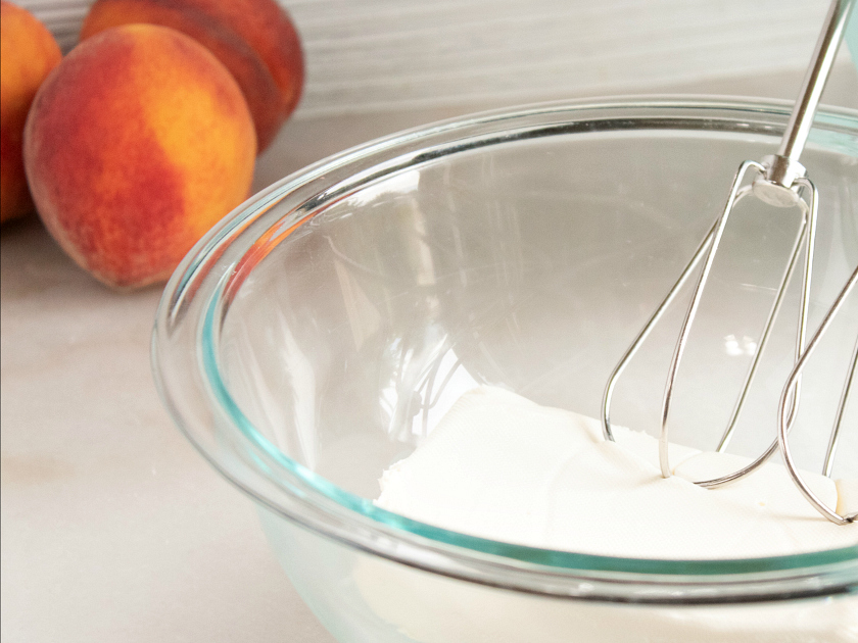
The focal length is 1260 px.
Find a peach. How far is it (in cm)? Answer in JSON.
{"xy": [137, 152], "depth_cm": 39.4}
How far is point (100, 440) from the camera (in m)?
0.38
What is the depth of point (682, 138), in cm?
34.7
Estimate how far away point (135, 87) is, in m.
0.40
